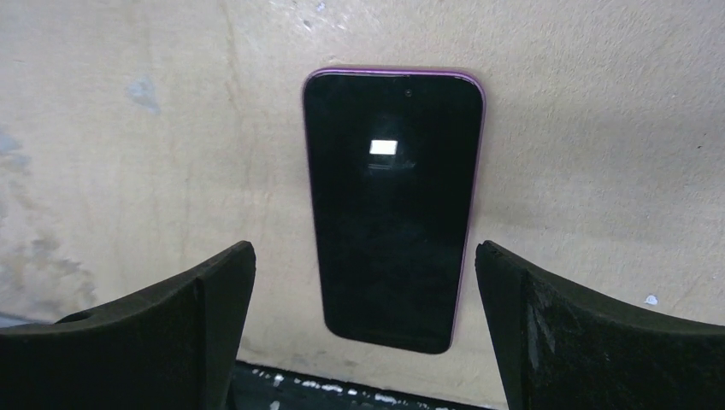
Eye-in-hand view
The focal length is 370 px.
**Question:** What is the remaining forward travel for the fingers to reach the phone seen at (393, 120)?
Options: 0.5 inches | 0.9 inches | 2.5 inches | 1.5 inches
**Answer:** 1.5 inches

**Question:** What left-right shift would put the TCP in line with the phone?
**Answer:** 0.4 inches right

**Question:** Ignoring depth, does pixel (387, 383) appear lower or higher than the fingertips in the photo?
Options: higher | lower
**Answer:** lower

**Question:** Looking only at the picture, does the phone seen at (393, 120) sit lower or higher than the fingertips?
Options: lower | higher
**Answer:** higher

